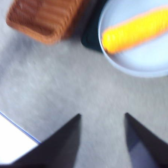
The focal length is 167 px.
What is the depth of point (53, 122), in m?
0.36
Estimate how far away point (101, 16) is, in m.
0.33
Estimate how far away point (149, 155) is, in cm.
7.1
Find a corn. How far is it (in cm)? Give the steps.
Location: (142, 28)
Endpoints: (137, 16), (147, 40)
Size in the image = √((147 - 137)² + (40 - 16)²) = 26 px
Physical size ≈ 4.6 cm
Distance = focal length · physical size / size in the image = 167 · 4.6 / 26 = 29.5 cm
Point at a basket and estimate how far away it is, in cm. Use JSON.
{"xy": [48, 11], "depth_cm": 42.8}
